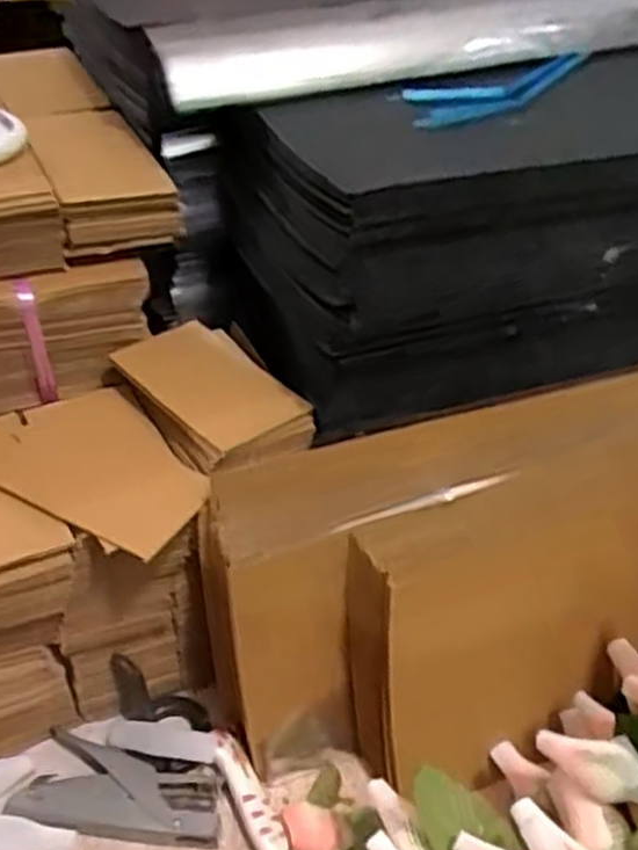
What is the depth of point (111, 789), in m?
0.63
